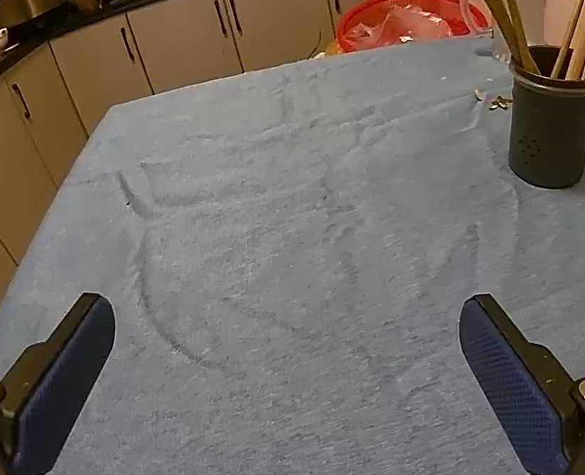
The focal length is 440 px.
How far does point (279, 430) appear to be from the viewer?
23.0 centimetres

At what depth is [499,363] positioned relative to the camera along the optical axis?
0.091 meters

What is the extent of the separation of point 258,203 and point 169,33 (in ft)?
4.392

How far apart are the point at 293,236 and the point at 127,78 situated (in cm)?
148.8

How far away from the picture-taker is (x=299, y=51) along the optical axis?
1.525 metres

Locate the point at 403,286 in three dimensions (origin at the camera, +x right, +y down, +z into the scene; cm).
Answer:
(7.5, 3.4, 29.0)

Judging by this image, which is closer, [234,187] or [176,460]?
[176,460]

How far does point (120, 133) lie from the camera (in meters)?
0.561

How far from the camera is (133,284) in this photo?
0.337 meters

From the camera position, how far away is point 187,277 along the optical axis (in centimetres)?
33.3

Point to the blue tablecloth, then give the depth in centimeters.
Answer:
[285, 186], 40.0 centimeters

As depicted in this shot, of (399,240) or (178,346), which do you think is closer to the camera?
(178,346)

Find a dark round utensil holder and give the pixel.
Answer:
(554, 118)

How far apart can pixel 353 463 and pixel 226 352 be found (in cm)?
11.1

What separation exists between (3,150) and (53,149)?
0.307m

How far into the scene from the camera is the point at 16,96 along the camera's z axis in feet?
3.910

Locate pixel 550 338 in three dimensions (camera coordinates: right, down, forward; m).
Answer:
(0.158, 0.068, 0.233)

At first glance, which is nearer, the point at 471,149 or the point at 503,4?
the point at 503,4

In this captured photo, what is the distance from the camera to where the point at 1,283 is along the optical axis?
106.2cm
